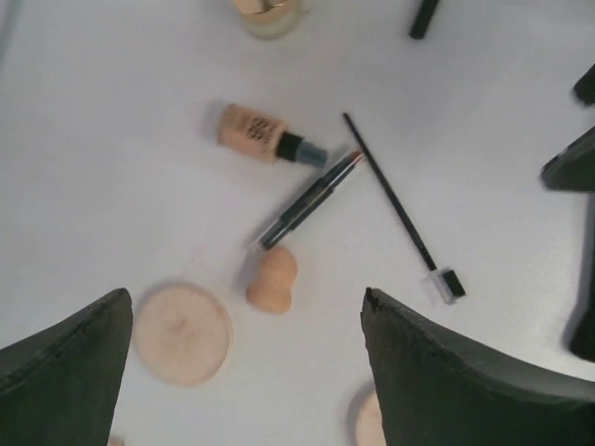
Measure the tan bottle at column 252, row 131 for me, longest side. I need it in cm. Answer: It measures roughly 9.0 centimeters.
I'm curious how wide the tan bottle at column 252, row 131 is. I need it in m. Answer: Something like 0.035 meters.
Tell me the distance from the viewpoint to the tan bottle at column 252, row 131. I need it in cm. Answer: Maybe 34.6 centimeters.
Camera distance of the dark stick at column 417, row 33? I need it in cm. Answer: It's roughly 34.1 centimeters from the lens.
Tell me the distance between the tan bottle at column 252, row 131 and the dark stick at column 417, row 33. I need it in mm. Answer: 151 millimeters or so.
